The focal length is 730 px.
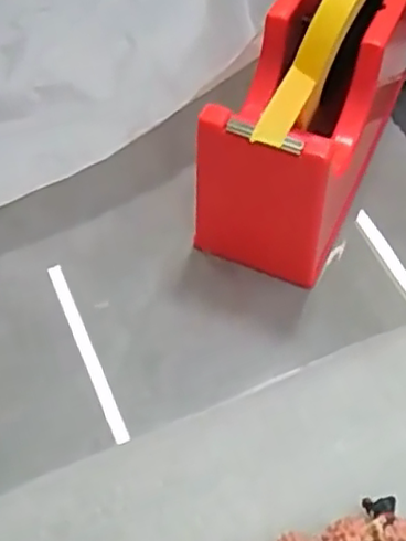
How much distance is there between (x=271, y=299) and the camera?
0.41m

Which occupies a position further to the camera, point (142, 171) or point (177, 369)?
point (142, 171)

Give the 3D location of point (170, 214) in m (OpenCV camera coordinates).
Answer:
(-0.019, -0.034, 0.437)

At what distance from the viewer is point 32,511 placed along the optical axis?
1.104 ft

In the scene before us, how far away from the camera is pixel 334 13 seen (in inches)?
14.04

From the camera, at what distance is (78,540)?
33.0 centimetres

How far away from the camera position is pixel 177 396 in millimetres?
367

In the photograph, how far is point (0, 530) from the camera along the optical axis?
33.2 centimetres

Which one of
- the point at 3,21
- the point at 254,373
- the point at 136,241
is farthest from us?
the point at 3,21

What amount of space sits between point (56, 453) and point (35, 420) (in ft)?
0.07

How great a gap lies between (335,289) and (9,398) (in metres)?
0.18

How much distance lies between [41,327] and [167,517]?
0.12m

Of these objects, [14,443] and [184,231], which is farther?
[184,231]

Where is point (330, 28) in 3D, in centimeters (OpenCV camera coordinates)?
(6.5, -12.3, 36.0)

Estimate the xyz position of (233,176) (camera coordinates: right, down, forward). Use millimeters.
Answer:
(16, -47, 362)

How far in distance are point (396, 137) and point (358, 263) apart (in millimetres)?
116

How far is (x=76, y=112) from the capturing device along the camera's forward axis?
0.45 metres

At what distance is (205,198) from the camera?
15.25 inches

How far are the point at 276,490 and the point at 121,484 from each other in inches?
2.78

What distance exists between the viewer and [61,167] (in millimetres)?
408

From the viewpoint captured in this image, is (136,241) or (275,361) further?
(136,241)

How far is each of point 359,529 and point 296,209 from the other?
149mm

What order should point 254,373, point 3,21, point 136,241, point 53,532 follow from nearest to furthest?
point 53,532
point 254,373
point 136,241
point 3,21
